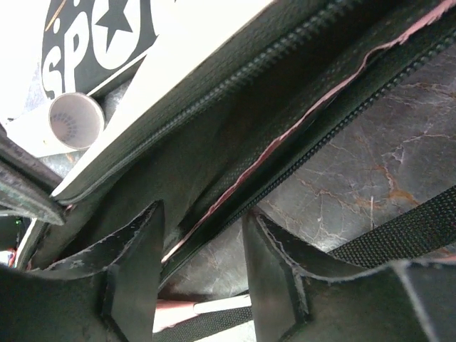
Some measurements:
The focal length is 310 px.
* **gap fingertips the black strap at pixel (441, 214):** 10.9 centimeters
